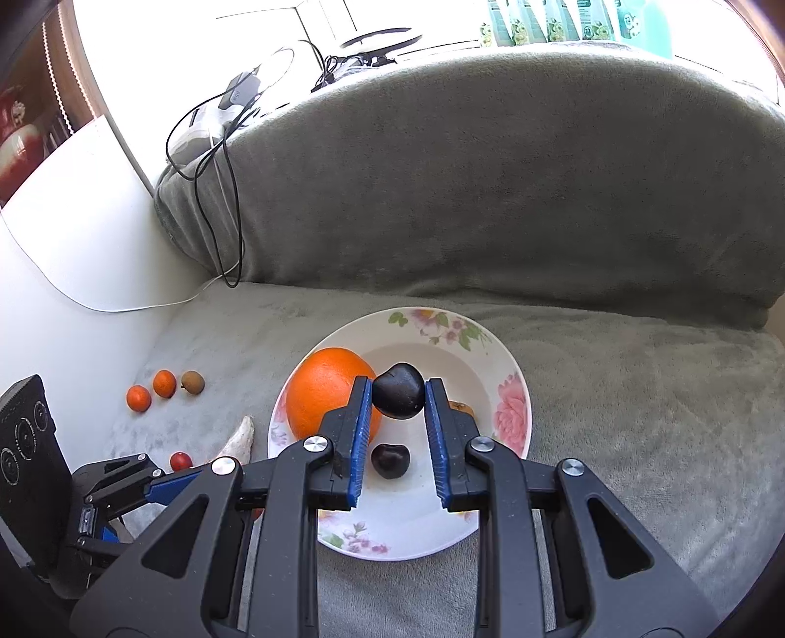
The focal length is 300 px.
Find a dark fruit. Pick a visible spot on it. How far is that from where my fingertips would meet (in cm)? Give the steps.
Where the fingertips would meet: pixel (396, 393), depth ~ 12.9 cm
Dark fruit: pixel (399, 390), depth ~ 11.6 cm
Forward = object depth - fingertip depth = 11.6 - 12.9 = -1.3 cm
Right of the fingertips ~ 0.1 cm
Down from the fingertips ~ -0.5 cm
Straight-line distance = sqrt(forward**2 + right**2 + down**2) = sqrt((-1.3)**2 + 0.1**2 + (-0.5)**2) = 1.4 cm
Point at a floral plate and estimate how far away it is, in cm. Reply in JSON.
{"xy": [399, 519], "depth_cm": 14.8}
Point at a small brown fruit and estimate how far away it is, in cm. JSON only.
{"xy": [192, 380], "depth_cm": 28.7}
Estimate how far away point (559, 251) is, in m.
0.210
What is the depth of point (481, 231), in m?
0.229
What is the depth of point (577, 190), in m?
0.167
